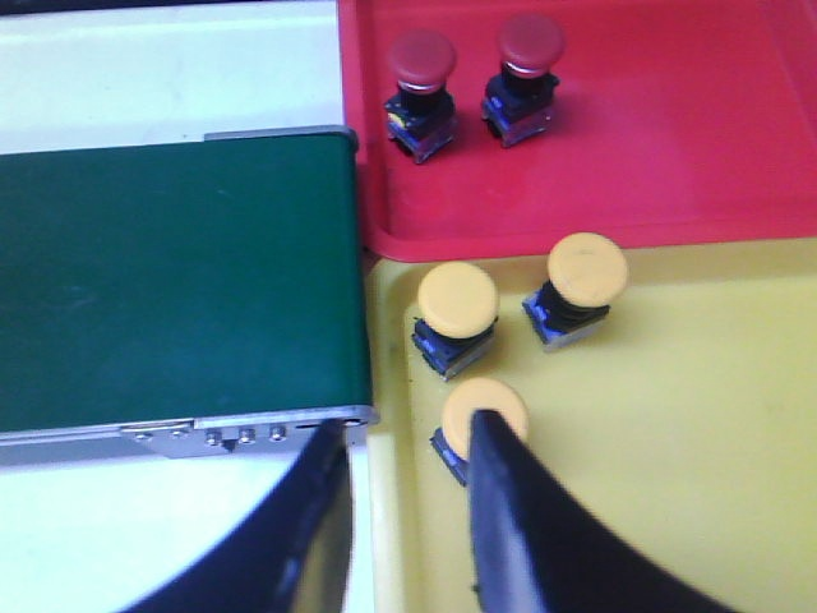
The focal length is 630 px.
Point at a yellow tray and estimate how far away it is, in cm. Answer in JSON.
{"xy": [673, 418], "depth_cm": 34.4}
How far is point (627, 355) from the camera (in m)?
0.36
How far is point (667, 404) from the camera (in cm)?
34.7
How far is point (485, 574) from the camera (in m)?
0.10
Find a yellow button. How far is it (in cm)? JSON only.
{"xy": [457, 296], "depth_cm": 29.1}
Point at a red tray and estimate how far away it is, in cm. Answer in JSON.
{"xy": [679, 141], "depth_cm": 41.9}
